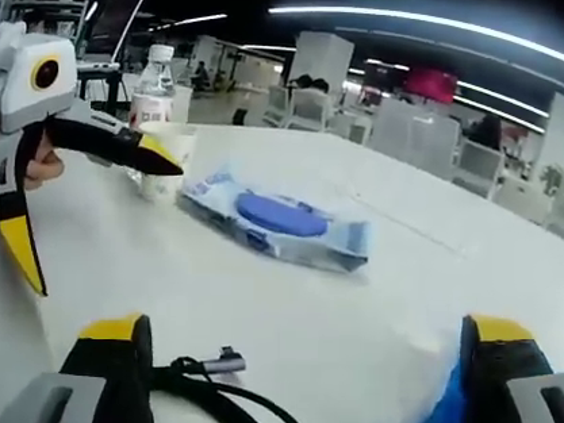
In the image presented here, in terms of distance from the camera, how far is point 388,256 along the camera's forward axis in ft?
1.055

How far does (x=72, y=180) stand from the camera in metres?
0.302

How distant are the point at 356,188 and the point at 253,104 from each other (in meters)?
4.489

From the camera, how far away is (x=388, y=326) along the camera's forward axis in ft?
0.693

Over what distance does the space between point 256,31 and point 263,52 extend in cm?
43.2

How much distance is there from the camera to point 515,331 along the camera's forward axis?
74 millimetres

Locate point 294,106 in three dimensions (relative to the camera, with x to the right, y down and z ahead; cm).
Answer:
(12.9, -118.5, 308.8)

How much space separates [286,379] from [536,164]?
18.992ft

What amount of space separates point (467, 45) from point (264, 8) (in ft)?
11.937

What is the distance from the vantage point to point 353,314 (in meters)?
0.219

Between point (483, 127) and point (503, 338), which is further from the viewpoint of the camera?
point (483, 127)

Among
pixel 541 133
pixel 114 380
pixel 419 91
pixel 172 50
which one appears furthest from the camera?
pixel 541 133

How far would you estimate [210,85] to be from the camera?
478.8cm

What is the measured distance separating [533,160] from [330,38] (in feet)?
14.287

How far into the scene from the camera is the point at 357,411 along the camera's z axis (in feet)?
0.447

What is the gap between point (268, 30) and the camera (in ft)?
14.892

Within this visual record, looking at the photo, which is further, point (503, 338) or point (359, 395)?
point (359, 395)

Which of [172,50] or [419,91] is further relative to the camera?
[419,91]

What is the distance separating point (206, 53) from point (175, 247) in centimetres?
543.5

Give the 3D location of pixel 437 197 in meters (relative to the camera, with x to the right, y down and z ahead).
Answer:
(0.375, -0.029, 0.624)

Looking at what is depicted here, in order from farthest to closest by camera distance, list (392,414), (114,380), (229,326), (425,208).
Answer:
(425,208), (229,326), (392,414), (114,380)

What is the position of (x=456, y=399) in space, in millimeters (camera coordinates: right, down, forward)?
(79, 90, 95)

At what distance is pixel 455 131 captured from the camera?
127.3 centimetres
